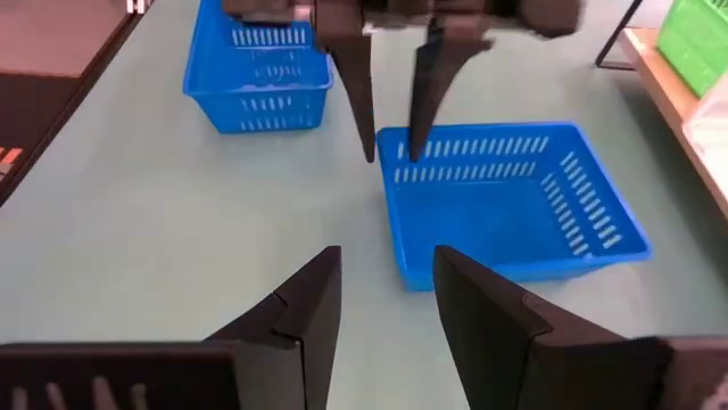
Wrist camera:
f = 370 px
Could you tell me how far to the left or right the blue basket seen at (239,92) is from the fingers (inches)? Number only. Count right as positive.
Answer:
-4.0
In your own frame, how far and which ways do you need to move to touch the green basket seen at (694,34) (inches)? Number only. Use signs: + is right and up and forward.
Answer:
+10.6, +3.1, +9.7
How far must the end effector move forward until its tips are level with the blue basket seen at (239,92) (inches)? Number only.
Answer:
7.4
